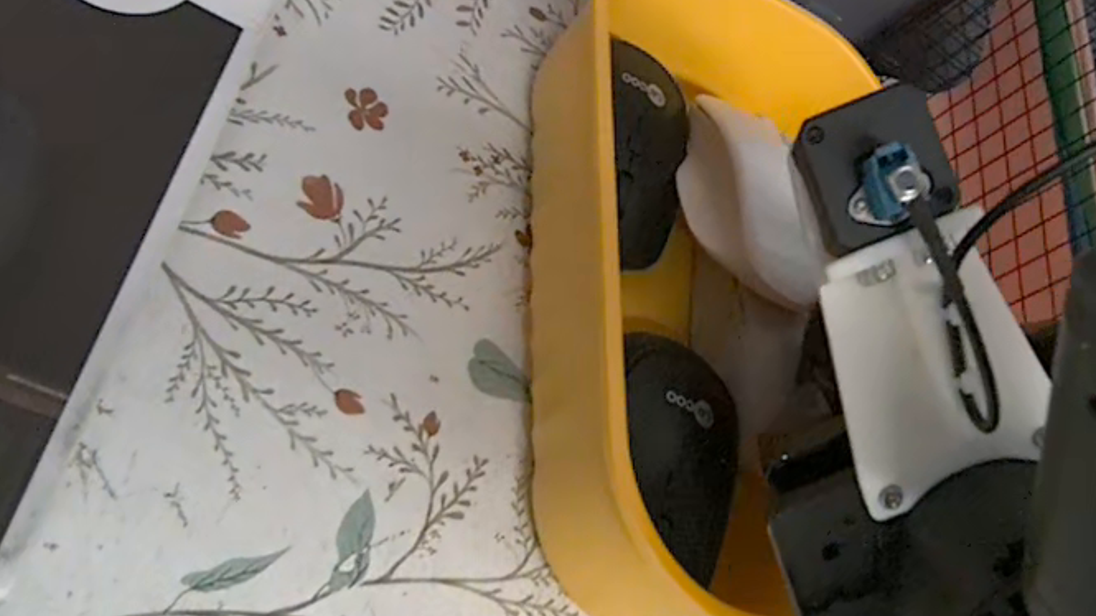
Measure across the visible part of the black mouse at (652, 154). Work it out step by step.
True size ≈ 7.6 cm
Opposite edges: (647, 53), (658, 259)
Size in pixels = √((658 - 647)² + (259 - 53)²) = 206 px
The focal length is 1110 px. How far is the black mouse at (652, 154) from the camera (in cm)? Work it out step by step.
Depth = focal length · true size / size in pixels = 1110 · 7.6 / 206 = 41.0 cm
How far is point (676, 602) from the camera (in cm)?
30.8
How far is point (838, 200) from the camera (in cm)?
27.6
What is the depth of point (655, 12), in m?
0.45
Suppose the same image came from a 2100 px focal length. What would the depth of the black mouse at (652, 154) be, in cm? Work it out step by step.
Depth = focal length · true size / size in pixels = 2100 · 7.6 / 206 = 77.5 cm
